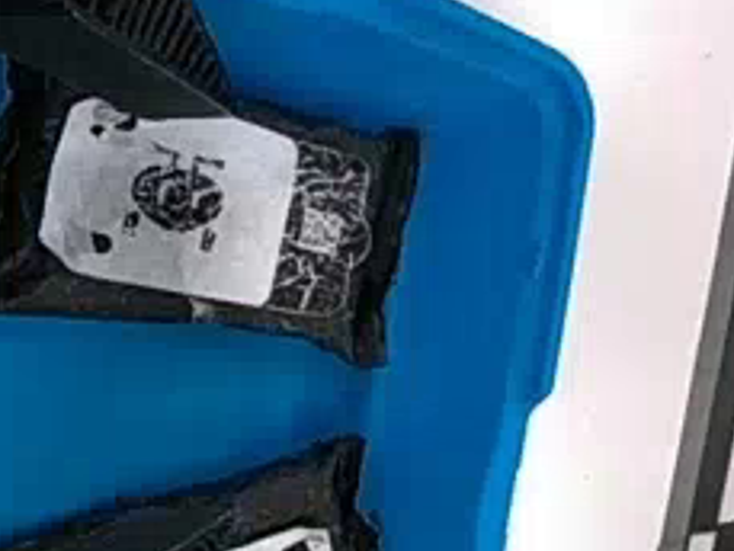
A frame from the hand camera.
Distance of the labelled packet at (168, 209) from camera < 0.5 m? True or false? true
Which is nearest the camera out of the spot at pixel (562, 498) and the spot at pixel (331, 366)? spot at pixel (331, 366)
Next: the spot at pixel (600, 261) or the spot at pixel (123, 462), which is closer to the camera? spot at pixel (123, 462)
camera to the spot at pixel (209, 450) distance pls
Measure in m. 0.269
